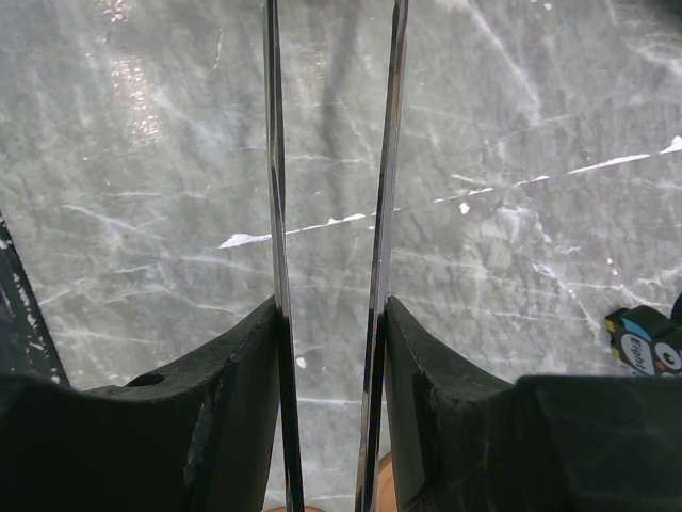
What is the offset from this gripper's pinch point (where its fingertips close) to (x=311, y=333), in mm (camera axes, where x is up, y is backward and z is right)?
(-32, -116, -19)

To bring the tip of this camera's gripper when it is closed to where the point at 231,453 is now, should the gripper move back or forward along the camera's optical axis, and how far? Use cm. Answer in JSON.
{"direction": "back", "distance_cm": 7.0}

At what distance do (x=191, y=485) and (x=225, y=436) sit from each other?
0.011 meters

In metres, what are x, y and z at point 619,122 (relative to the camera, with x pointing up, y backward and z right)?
(0.087, -0.274, 0.178)

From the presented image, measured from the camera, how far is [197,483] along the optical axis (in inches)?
2.64

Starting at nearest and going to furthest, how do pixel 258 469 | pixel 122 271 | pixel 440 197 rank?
pixel 258 469 → pixel 122 271 → pixel 440 197

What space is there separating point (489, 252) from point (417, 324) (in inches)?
7.08

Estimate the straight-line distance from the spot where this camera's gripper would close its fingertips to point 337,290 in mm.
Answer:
113

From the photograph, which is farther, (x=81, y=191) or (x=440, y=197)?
(x=440, y=197)

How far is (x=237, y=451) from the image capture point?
3.27 inches

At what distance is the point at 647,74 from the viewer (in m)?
0.270

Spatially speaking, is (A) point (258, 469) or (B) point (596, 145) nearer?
(A) point (258, 469)

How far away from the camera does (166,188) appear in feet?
0.753

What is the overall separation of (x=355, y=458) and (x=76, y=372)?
0.186 m

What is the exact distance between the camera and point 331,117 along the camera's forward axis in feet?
0.782

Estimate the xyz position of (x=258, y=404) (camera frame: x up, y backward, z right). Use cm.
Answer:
(-3.6, -10.0, -2.2)

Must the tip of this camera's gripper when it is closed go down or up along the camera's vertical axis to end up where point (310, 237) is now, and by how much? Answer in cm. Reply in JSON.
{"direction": "up", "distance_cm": 2.8}

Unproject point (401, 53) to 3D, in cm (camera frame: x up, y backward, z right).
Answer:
(11.4, -23.8, 3.0)

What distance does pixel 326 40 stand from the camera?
22.8 cm

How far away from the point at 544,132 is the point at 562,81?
0.106ft

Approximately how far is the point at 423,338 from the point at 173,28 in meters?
0.207

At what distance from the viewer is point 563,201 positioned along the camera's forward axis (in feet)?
0.916

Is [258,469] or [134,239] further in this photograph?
[134,239]

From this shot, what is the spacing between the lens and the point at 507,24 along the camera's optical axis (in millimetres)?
245

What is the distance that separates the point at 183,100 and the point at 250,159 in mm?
45

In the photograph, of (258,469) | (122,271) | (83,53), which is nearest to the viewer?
(258,469)

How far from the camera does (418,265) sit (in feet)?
0.882
